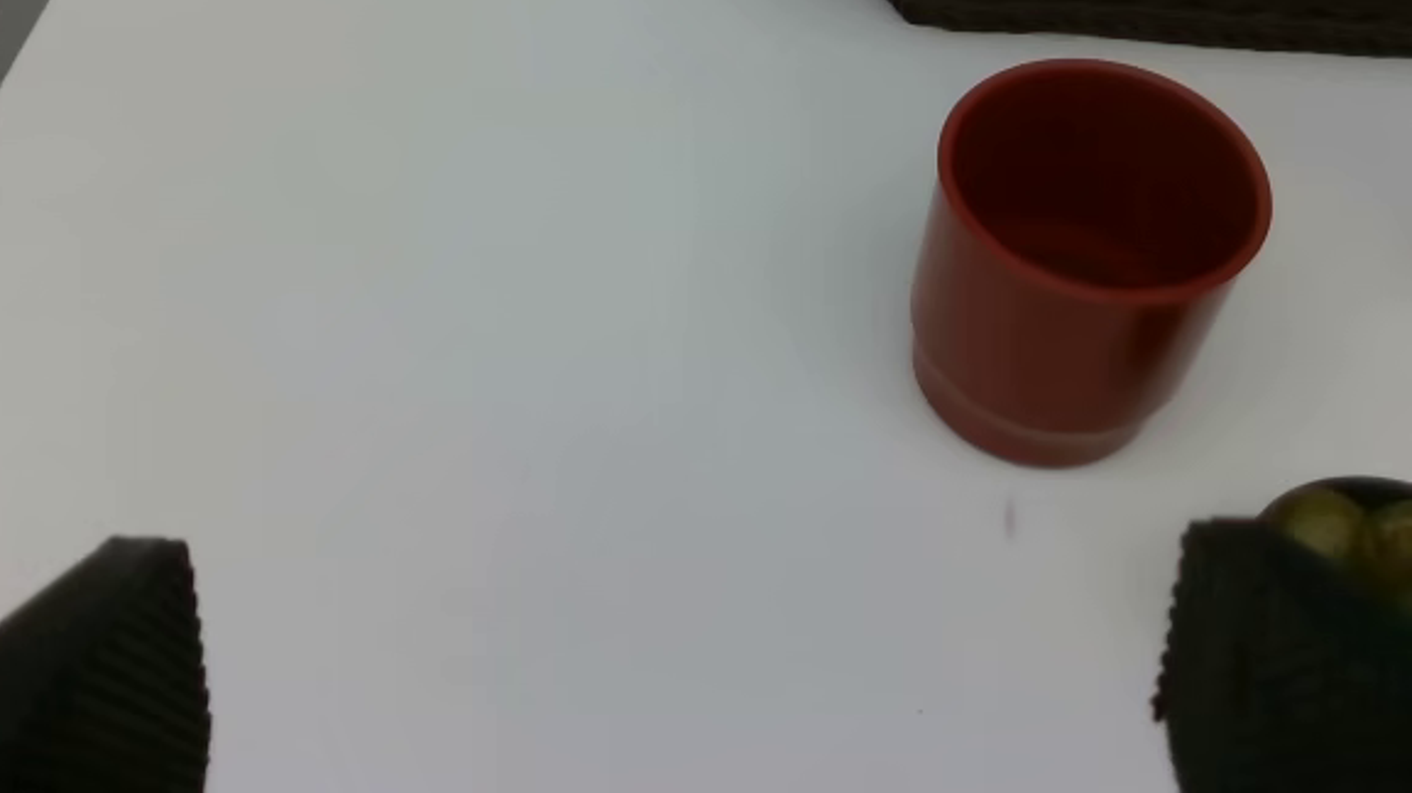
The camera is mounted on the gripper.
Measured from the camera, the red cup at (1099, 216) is 16.8 in away.
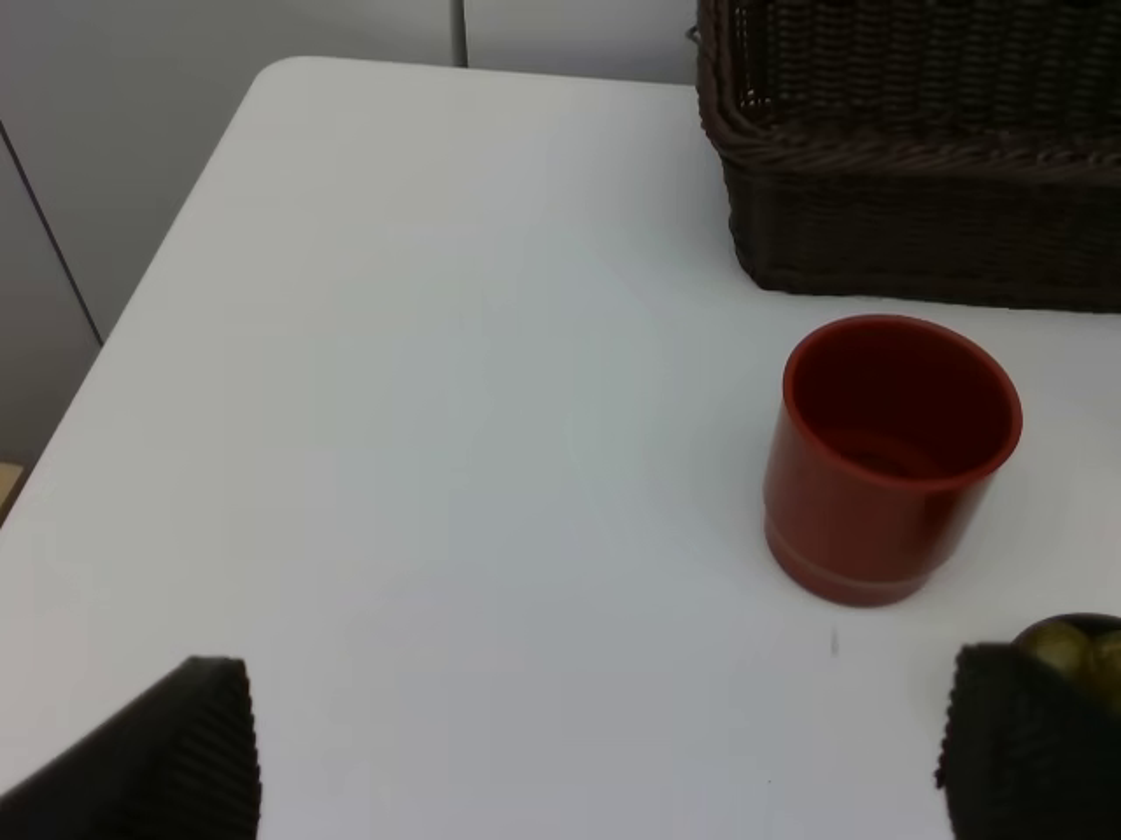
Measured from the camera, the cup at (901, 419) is 16.6 in away.
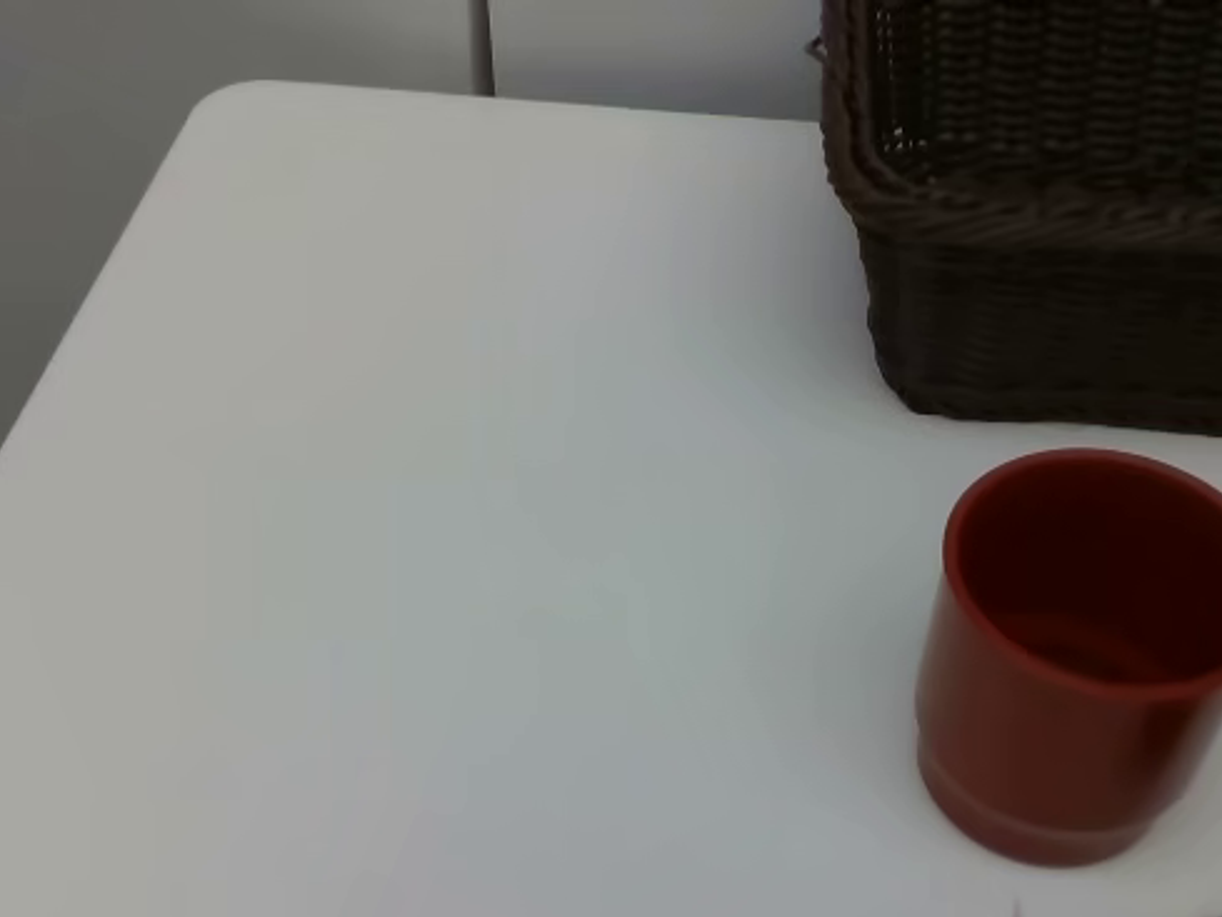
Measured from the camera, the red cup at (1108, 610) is 16.8 in away.
